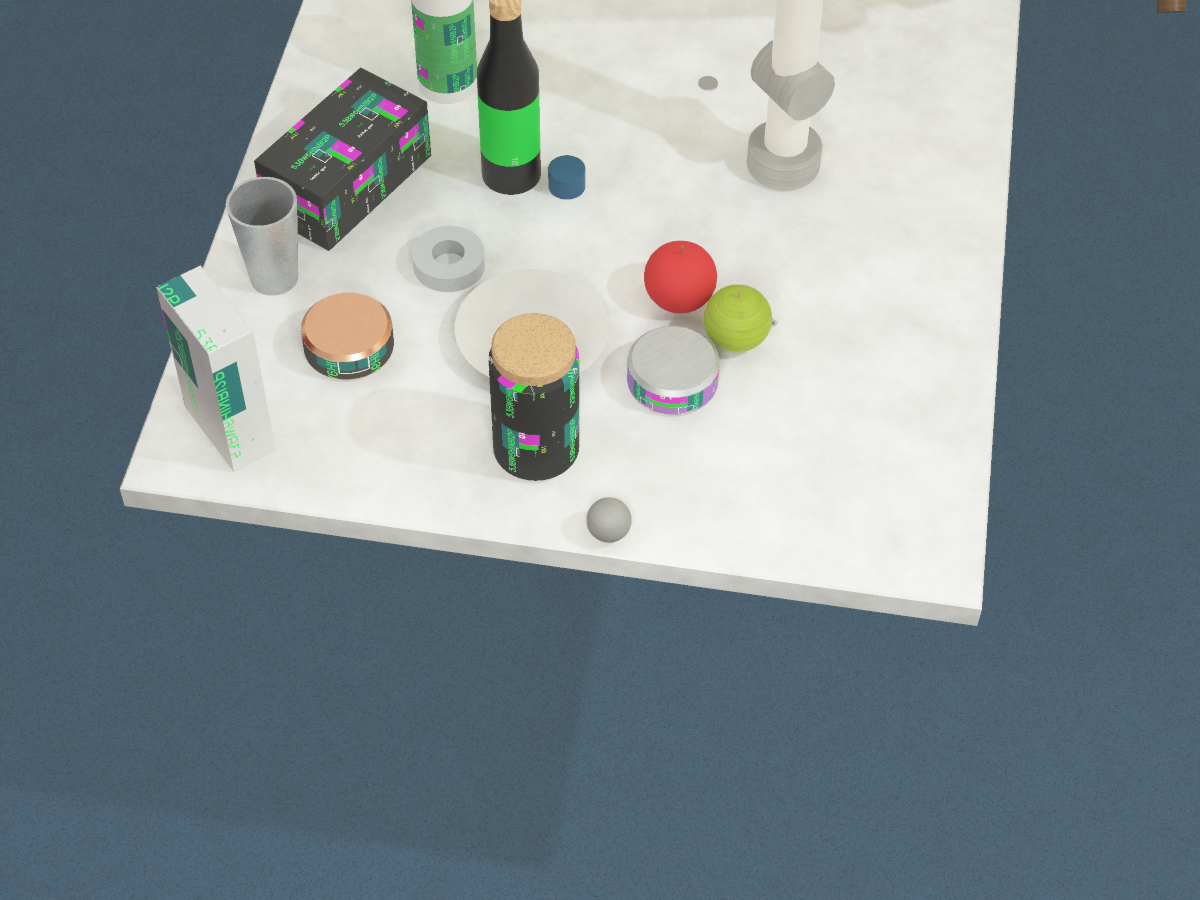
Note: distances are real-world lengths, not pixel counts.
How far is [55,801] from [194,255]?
853 mm

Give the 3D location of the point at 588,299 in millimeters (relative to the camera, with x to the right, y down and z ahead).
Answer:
(-11, -144, 1995)

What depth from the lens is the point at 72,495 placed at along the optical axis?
2.675 meters

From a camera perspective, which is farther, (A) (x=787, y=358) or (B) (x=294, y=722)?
(B) (x=294, y=722)

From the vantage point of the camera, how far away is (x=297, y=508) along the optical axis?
186.4cm

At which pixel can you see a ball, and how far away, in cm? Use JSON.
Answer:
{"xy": [609, 520], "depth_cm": 181.5}

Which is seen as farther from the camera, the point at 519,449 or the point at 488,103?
the point at 488,103

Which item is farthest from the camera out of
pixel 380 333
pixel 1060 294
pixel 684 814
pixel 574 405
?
pixel 1060 294

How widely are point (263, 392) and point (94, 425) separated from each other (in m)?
0.981

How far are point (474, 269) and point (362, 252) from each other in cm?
12.0

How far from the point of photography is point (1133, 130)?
10.142ft

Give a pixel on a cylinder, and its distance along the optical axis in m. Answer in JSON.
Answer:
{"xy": [566, 177], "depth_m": 2.079}

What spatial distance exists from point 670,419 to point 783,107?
1.096ft

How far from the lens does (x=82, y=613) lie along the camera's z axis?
2.567 metres

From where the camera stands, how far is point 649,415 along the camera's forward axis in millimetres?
1931

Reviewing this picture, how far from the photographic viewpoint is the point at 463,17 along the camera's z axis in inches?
82.54

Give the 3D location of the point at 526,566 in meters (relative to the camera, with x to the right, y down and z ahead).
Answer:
(-0.092, 0.146, 2.614)

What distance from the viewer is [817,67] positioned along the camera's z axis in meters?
2.003

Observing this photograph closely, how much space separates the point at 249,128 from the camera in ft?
10.103
